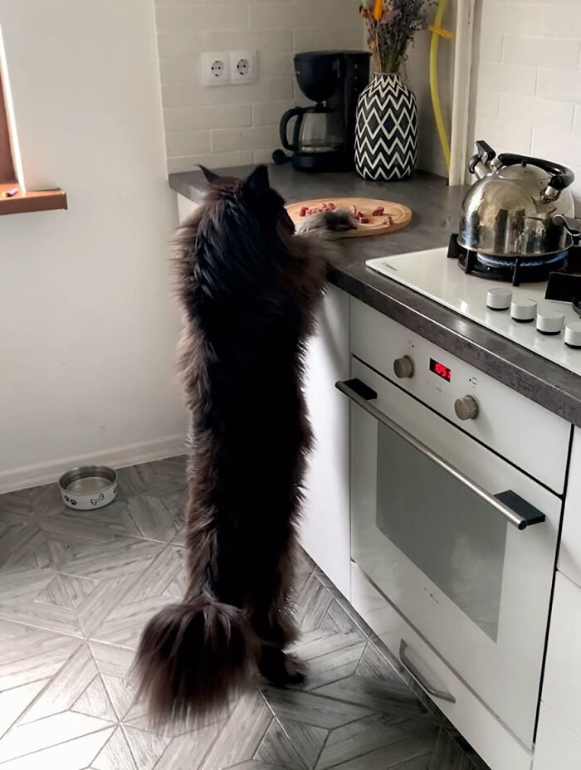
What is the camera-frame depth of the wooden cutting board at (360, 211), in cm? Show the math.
Opposite edges: (289, 215), (412, 215)
Real size parallel to the image plane: about 27.8 cm
Size in the image = 412 - 289 = 123 px
Focal length: about 820 px
Depth = focal length * real size / size in the image = 820 * 27.8 / 123 = 185.3 cm
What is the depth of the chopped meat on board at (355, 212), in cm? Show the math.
Opposite edges: (299, 210), (392, 216)
Real size parallel to the image plane: about 20.8 cm
Size in the image = sqrt((392 - 299)^2 + (216 - 210)^2) = 93 px
Depth = focal length * real size / size in the image = 820 * 20.8 / 93 = 183.4 cm
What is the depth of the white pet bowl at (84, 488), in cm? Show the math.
Opposite edges: (58, 487), (118, 487)
Real size parallel to the image plane: about 18.0 cm
Size in the image = 118 - 58 = 60 px
Depth = focal length * real size / size in the image = 820 * 18.0 / 60 = 246.0 cm
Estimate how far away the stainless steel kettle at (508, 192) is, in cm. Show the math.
Opposite edges: (485, 141), (485, 255)
Real size parallel to the image plane: about 19.5 cm
Size in the image = 255 - 141 = 114 px
Depth = focal length * real size / size in the image = 820 * 19.5 / 114 = 140.3 cm
